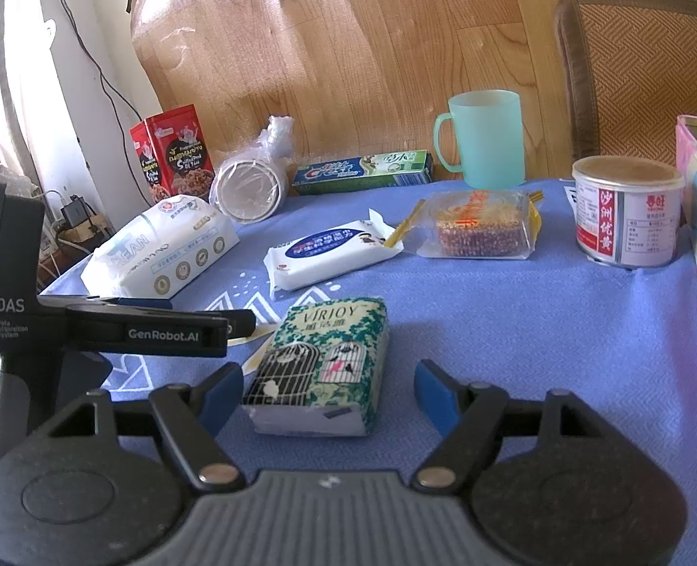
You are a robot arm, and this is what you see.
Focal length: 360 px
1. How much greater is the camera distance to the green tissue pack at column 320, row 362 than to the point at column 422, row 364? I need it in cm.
3.1 centimetres
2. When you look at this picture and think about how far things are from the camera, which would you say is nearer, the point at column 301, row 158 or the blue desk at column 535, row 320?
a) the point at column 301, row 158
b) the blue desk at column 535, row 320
b
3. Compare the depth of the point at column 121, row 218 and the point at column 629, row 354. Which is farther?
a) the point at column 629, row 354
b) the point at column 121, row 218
b
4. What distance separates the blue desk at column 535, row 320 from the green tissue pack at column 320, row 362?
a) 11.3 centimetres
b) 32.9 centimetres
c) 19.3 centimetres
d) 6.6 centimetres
a
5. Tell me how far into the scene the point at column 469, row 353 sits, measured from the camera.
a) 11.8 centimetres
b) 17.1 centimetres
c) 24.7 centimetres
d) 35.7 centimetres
b
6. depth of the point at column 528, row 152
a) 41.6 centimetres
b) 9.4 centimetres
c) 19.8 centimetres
a
